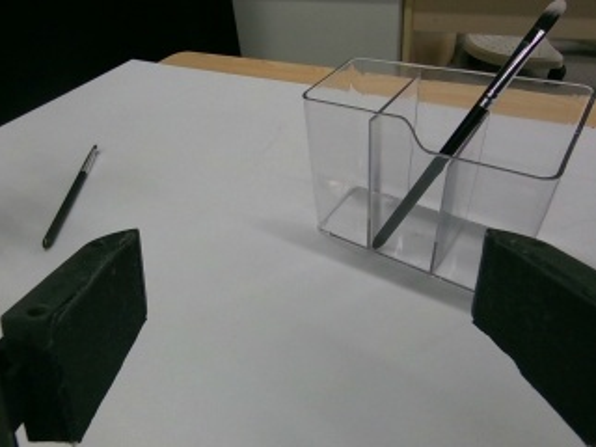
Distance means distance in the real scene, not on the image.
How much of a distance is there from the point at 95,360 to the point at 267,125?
0.362m

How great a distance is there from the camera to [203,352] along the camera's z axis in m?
0.225

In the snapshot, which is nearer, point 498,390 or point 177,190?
point 498,390

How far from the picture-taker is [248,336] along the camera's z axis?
23.0cm

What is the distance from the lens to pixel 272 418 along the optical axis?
0.194 meters

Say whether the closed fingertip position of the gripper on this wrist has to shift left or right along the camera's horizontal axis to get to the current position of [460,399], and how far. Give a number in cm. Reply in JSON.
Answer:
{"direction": "right", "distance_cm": 7.4}

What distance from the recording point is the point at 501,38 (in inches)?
68.98

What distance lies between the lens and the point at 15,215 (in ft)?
1.134

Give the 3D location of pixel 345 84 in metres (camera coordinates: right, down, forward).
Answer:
(0.029, -0.085, 0.250)

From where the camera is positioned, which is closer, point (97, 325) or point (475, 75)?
point (97, 325)

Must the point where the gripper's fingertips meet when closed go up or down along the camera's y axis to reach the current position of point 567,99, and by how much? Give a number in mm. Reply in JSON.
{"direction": "up", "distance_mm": 67}

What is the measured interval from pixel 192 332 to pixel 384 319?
11.1 centimetres

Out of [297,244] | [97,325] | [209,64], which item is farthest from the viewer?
[209,64]

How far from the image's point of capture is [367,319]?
0.755 feet

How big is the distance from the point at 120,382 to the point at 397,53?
4.844 ft

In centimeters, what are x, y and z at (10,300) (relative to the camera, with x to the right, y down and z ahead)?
(-20.0, 5.4, 26.8)

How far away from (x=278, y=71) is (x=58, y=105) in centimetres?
30.4

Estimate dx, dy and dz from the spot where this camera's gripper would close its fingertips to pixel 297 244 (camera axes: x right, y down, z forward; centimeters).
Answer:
(-0.3, 0.8, 16.8)

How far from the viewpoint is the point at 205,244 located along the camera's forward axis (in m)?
0.290

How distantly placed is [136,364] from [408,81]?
0.748ft

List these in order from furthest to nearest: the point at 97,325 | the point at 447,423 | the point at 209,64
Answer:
the point at 209,64
the point at 447,423
the point at 97,325

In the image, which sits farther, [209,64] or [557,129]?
[209,64]

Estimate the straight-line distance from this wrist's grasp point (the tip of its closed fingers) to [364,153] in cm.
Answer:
12.0

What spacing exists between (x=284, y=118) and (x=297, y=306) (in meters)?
0.237

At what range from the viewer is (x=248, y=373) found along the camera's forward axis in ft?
0.698

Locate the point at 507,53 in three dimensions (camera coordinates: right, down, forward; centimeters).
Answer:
(82.4, -67.3, 164.0)

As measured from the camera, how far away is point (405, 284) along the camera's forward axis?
24.6 cm
